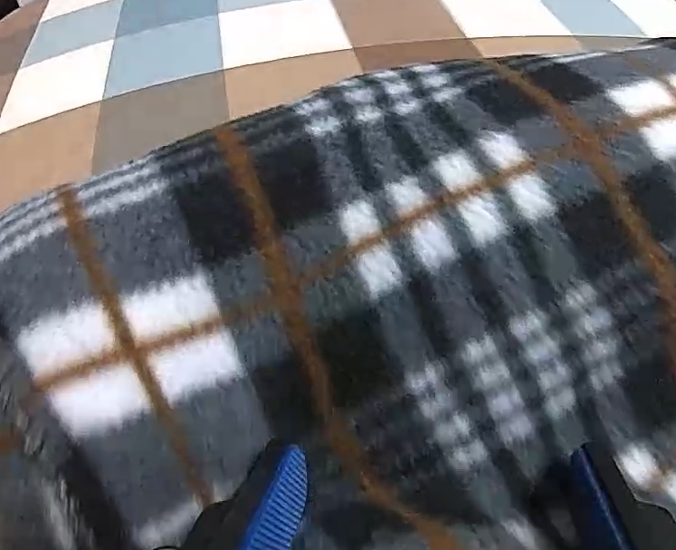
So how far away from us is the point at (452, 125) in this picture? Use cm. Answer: 14
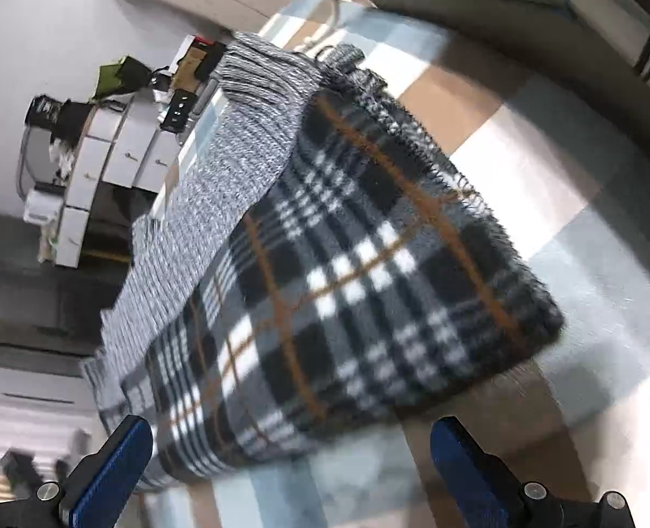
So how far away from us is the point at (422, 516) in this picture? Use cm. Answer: 10
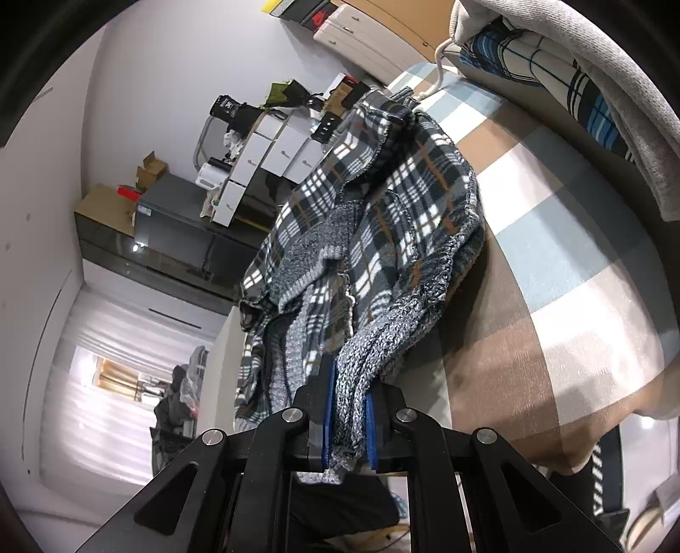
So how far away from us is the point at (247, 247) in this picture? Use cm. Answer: 201
